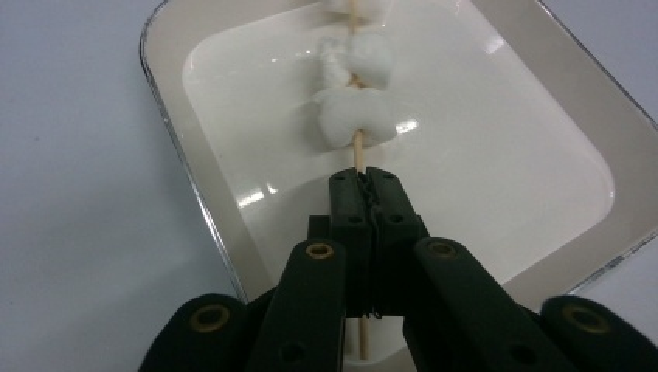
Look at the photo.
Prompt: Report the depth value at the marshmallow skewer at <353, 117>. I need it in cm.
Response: It's roughly 9.5 cm from the lens.

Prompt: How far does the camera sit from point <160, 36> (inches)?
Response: It's about 4.7 in away.

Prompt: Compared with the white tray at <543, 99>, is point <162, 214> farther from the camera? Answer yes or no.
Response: no

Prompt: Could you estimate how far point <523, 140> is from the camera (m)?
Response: Depth: 0.132 m.

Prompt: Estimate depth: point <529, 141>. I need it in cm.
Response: Roughly 13.2 cm from the viewpoint.

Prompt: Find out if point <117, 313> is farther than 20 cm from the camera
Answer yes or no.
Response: no

